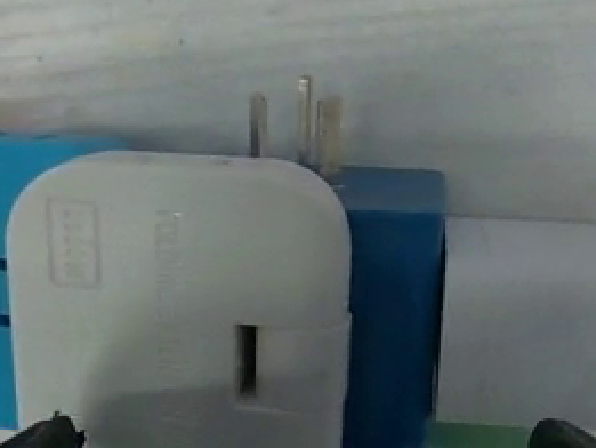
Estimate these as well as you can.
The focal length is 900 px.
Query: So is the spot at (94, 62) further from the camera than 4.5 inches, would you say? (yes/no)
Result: Yes.
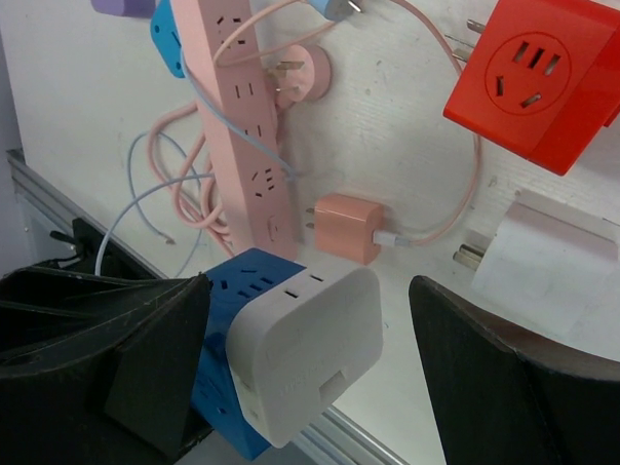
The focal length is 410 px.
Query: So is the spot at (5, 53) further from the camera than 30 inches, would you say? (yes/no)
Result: No.
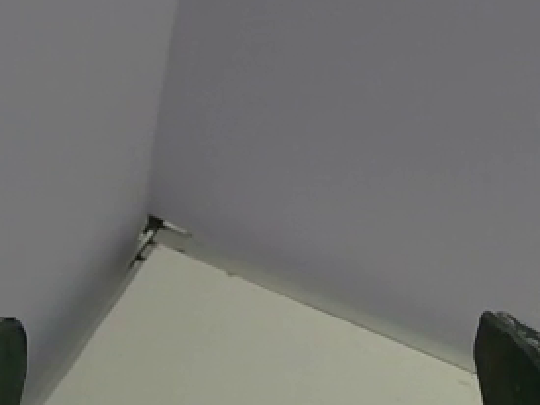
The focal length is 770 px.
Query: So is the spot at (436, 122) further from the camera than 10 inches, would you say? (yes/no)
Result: Yes.
